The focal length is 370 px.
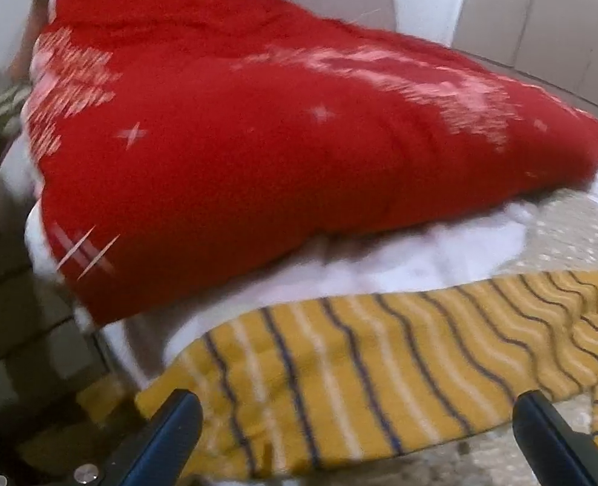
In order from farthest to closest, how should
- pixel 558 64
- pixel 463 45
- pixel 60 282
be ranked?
pixel 463 45, pixel 558 64, pixel 60 282

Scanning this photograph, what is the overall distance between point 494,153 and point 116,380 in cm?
86.4

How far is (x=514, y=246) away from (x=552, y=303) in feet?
0.43

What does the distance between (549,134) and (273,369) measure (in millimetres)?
531

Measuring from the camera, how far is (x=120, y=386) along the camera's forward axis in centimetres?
73.9

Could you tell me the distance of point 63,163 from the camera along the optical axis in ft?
0.62

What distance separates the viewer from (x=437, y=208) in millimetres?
376

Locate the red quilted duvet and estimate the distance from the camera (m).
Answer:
(266, 120), 0.248 m

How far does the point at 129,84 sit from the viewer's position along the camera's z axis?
0.25m

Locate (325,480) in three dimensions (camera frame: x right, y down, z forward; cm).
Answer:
(1.1, 13.1, 17.5)

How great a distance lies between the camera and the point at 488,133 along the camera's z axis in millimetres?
388

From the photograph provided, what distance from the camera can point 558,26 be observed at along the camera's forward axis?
4.633 ft

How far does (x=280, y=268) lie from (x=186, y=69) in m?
0.19

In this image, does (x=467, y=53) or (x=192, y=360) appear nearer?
(x=192, y=360)

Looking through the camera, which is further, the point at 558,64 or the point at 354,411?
the point at 558,64

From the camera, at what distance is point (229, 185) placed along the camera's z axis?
228 mm

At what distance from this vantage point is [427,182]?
34.3cm

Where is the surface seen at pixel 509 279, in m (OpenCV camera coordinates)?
(0.205, 0.032, 0.322)
